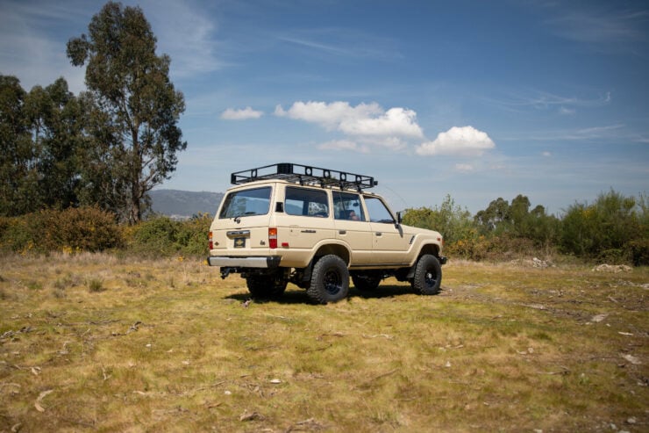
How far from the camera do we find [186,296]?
8.64m

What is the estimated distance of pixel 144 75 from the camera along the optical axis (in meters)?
31.3

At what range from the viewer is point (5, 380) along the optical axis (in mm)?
3881

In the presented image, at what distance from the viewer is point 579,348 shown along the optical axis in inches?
190

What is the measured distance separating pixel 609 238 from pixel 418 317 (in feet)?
46.5

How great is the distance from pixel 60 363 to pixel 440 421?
12.0 ft

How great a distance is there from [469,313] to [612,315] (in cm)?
207

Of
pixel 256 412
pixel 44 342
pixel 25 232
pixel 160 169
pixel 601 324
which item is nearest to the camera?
pixel 256 412

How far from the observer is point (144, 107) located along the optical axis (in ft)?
101

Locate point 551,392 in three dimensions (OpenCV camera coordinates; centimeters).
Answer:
(183, 141, 360)

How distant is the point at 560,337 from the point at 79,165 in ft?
106

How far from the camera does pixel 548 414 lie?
3.19 meters

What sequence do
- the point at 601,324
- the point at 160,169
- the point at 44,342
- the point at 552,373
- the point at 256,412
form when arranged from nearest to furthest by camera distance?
the point at 256,412, the point at 552,373, the point at 44,342, the point at 601,324, the point at 160,169

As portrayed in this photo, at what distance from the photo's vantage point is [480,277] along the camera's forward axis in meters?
12.1

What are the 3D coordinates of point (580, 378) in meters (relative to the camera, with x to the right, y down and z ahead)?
(2.20, 1.40, 3.85)

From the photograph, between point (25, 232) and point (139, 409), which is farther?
point (25, 232)

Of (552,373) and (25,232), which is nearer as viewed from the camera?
(552,373)

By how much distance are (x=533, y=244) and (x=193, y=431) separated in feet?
64.0

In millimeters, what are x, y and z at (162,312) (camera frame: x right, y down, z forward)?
(-2518, 1487, 6949)

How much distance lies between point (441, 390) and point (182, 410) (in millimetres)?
2060

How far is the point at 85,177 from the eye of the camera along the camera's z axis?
30.7 m

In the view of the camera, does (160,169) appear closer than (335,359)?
No

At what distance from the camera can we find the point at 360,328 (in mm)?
5859
